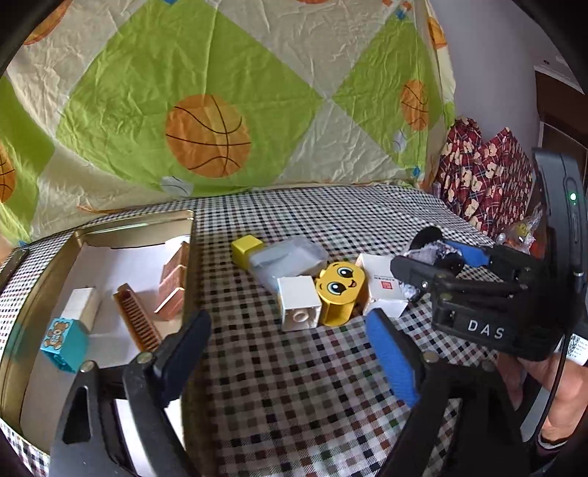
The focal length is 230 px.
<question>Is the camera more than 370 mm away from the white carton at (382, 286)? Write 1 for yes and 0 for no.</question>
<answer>0</answer>
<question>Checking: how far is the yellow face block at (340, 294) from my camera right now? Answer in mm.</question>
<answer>About 186 mm.</answer>
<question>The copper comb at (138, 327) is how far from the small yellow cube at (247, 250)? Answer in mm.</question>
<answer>roughly 138 mm</answer>
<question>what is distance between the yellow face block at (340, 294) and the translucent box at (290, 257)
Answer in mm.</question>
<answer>My estimate is 81 mm.</answer>
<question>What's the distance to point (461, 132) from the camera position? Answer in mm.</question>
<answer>582 mm, roughly.</answer>
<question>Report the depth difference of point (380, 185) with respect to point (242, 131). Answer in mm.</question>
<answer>191 mm behind.</answer>
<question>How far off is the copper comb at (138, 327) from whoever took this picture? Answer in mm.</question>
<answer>The camera is 151 mm from the copper comb at (138, 327).</answer>
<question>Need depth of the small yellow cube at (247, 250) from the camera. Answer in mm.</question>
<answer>Roughly 241 mm.</answer>
